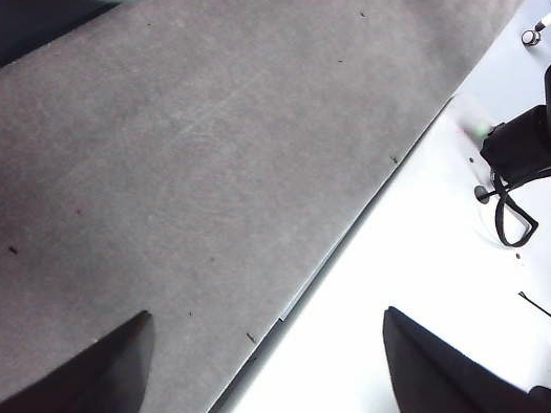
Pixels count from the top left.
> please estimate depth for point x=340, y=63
Around 45.3 cm.
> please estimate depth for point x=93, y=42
Around 34.3 cm.
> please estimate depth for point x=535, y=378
Around 43.2 cm.
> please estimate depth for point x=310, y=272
Around 36.3 cm.
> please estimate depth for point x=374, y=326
Around 37.3 cm.
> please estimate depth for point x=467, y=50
Around 55.3 cm.
